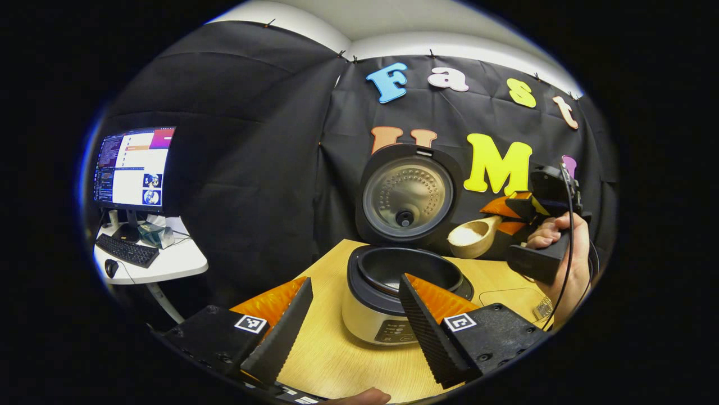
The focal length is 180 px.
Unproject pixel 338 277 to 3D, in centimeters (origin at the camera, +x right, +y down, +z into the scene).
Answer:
(-5.4, 22.2, 44.0)

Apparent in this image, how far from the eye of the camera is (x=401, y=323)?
6.55 inches

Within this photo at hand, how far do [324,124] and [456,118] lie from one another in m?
0.654

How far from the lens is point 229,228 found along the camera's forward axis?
1.920 ft

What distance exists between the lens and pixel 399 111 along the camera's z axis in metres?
0.732

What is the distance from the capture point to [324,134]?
83.5 cm

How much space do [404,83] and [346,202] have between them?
77.1 centimetres

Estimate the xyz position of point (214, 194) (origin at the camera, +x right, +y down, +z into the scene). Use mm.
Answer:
(-562, -43, 524)

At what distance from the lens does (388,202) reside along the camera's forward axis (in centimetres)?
34.0

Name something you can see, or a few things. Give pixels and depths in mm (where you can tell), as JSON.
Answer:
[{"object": "wooden counter", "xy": [326, 349]}, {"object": "spoon bowl", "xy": [474, 236]}, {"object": "rice cooker", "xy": [393, 298], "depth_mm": 196}]

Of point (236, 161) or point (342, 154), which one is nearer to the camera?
point (236, 161)

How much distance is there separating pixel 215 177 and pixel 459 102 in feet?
3.598

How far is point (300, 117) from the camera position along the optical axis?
73.5cm

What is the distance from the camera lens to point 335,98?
0.833 m

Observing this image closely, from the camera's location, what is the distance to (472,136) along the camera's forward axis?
579 millimetres

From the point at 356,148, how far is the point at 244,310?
812 millimetres

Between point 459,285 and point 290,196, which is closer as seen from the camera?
point 459,285

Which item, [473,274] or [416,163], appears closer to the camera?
[416,163]
